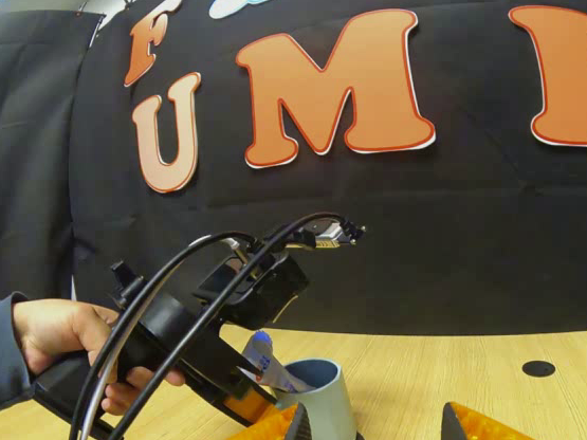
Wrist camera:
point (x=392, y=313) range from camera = 579 mm
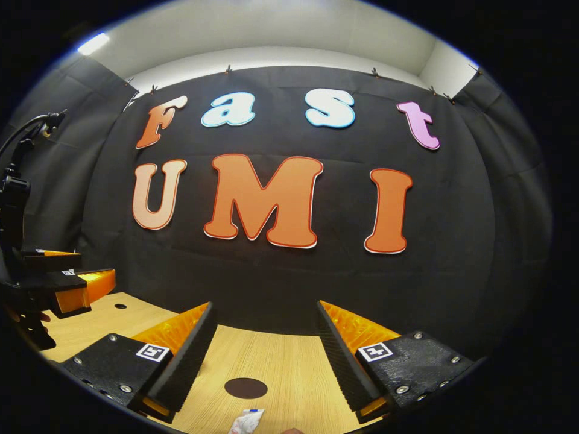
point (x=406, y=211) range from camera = 548 mm
